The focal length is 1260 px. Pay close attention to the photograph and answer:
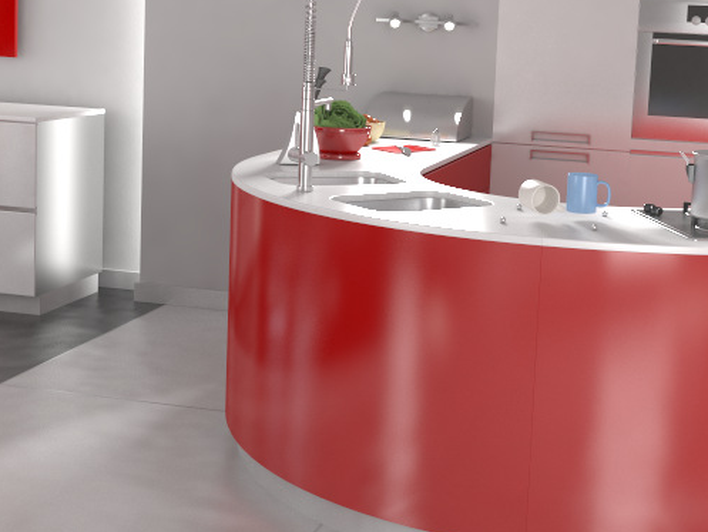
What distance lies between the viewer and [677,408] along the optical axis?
3.06 meters

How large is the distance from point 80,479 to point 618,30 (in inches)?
112

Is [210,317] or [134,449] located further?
[210,317]

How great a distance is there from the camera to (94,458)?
13.2 ft

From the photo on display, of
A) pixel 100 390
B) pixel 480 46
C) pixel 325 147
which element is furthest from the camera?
pixel 480 46

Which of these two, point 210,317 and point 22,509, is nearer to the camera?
point 22,509

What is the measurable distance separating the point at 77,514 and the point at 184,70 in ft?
8.90

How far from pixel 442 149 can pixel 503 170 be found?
61 cm

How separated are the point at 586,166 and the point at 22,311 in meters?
2.58

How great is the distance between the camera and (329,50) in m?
5.59

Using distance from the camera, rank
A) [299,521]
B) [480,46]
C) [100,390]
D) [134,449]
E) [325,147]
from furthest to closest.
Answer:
[480,46] → [100,390] → [325,147] → [134,449] → [299,521]

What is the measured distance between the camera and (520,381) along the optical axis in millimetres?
3110

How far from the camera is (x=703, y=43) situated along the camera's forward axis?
507cm

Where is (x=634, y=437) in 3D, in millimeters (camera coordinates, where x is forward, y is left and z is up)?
(3077, -684, -416)

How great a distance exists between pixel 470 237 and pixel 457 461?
570 mm

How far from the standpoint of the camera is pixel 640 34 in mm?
5181

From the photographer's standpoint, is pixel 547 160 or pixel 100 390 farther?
pixel 547 160

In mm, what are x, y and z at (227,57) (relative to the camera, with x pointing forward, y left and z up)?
(5743, 574, 945)

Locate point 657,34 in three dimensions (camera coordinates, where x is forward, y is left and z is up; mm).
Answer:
(5157, -1269, 964)

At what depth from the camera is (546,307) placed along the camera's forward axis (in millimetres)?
3057

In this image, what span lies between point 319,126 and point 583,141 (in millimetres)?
1448

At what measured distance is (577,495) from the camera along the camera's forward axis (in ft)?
10.3

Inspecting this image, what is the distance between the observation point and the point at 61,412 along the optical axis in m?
4.45
